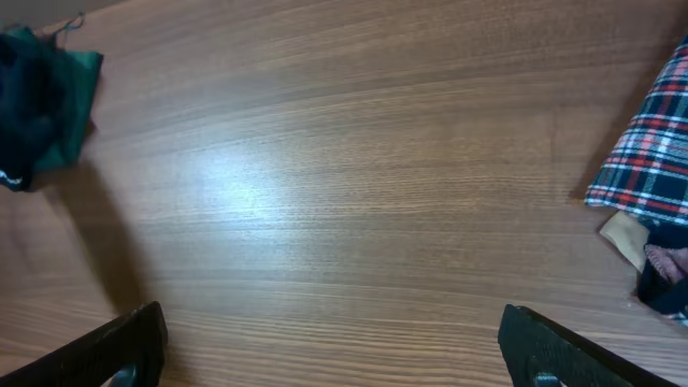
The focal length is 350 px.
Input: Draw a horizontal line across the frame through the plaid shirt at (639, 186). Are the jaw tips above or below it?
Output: below
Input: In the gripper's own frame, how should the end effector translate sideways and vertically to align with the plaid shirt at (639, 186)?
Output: 261mm to the right and 50mm down
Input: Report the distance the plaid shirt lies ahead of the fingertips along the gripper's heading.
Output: 208mm
